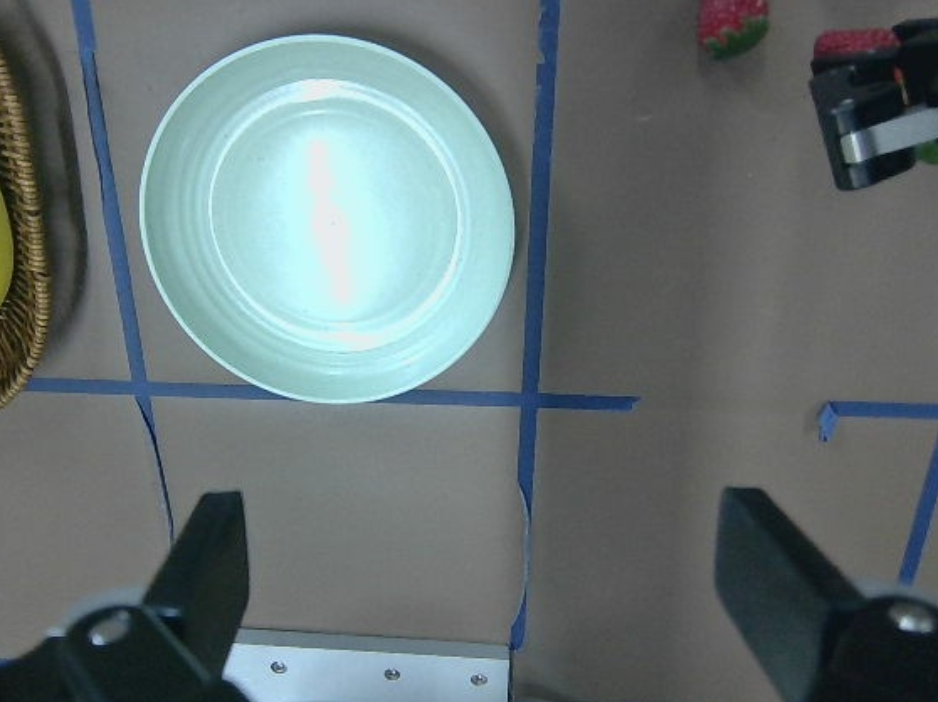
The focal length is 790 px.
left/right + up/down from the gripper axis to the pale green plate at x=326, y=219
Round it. 7 centimeters left, then 4 centimeters up
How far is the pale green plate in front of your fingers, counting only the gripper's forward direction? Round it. 28 centimeters
